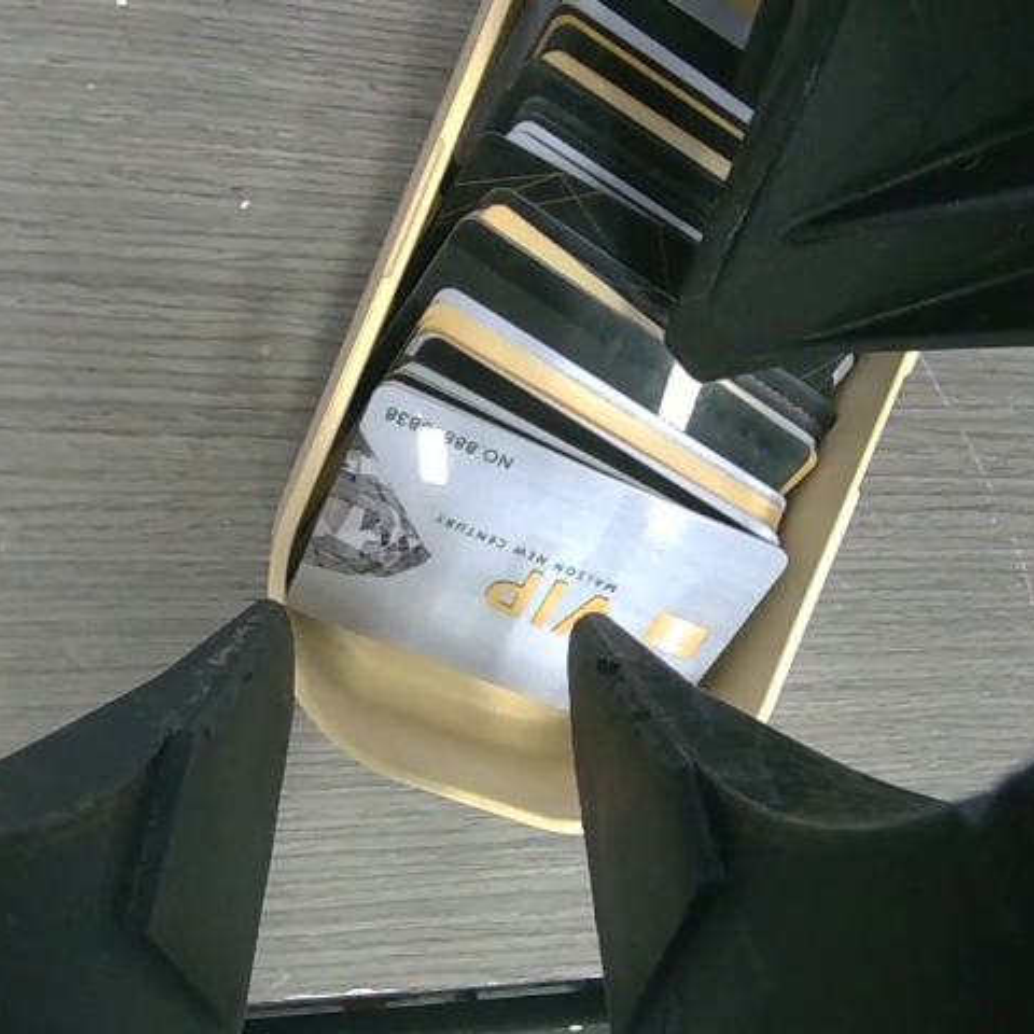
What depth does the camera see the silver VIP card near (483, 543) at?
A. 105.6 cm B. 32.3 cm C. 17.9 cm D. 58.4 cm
C.
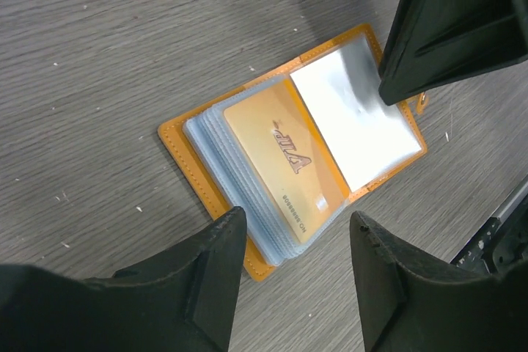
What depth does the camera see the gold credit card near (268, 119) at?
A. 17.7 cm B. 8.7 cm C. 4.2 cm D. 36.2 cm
A.
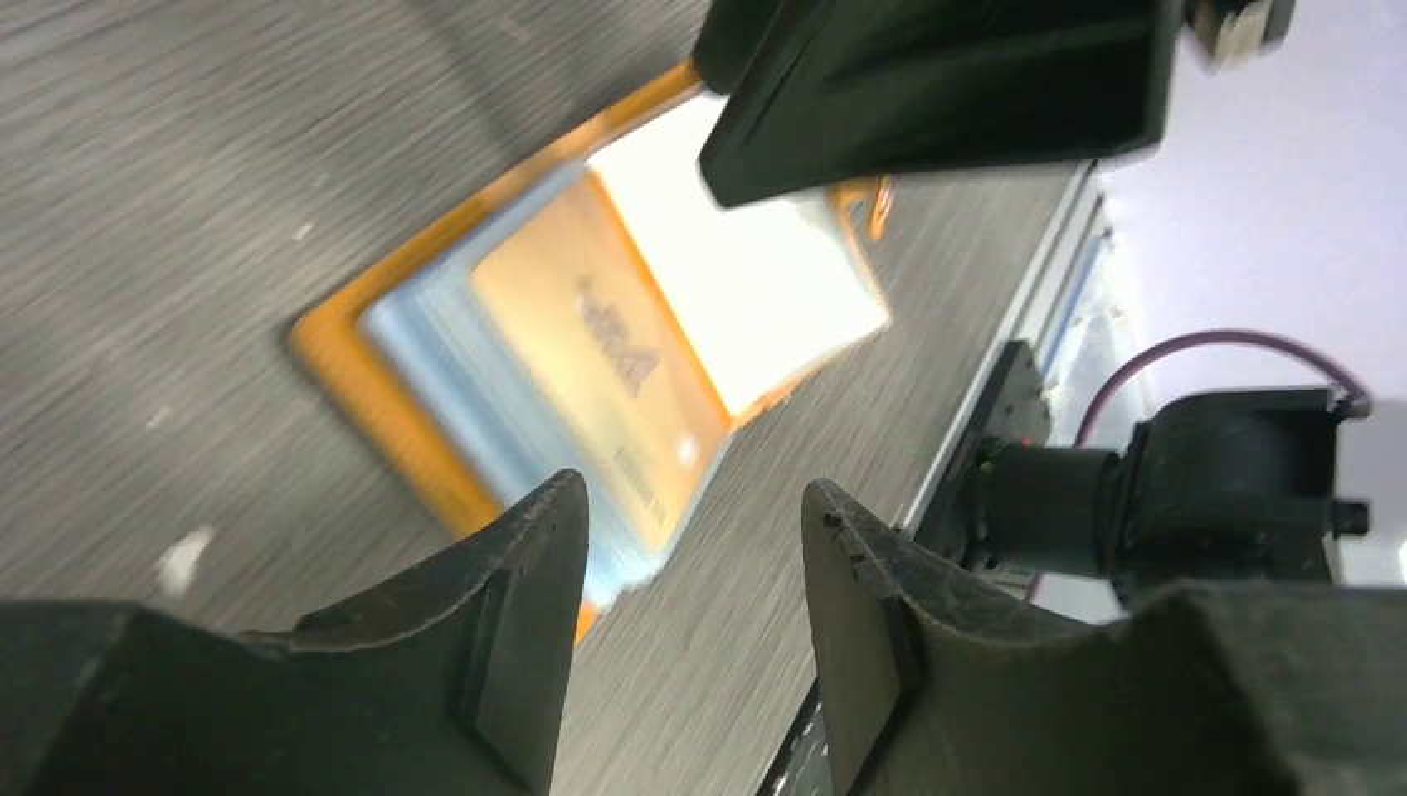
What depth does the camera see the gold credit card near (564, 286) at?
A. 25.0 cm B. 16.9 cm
B.
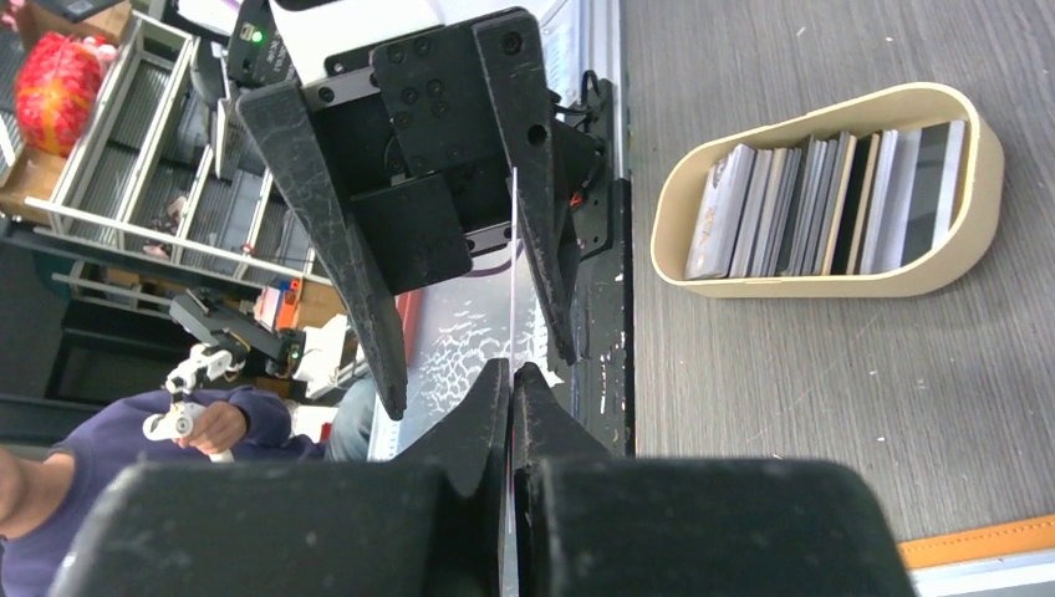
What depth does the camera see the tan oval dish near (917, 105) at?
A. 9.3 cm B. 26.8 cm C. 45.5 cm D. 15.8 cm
B.
